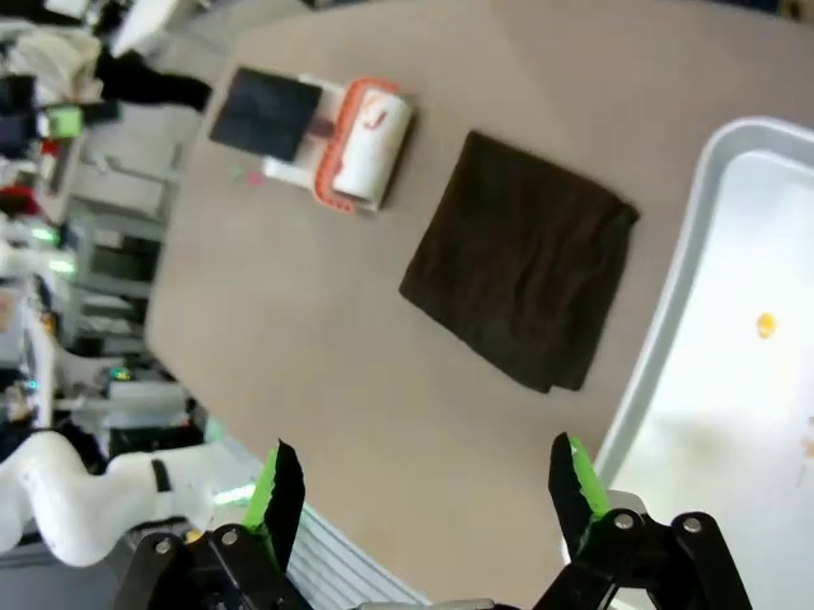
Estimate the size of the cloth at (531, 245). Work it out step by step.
True span ≈ 16.1 cm
Edges: (482, 354), (566, 170)
Span in pixels = √((566 − 482)² + (354 − 170)²) = 202 px
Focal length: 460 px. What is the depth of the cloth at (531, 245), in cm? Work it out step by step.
Distance = focal length × true span / span in pixels = 460 × 16.1 / 202 = 36.7 cm
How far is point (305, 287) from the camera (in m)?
0.506
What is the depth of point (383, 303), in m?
0.439
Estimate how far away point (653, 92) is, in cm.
30.2
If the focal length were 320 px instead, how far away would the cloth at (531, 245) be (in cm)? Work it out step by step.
Distance = focal length × true span / span in pixels = 320 × 16.1 / 202 = 25.5 cm
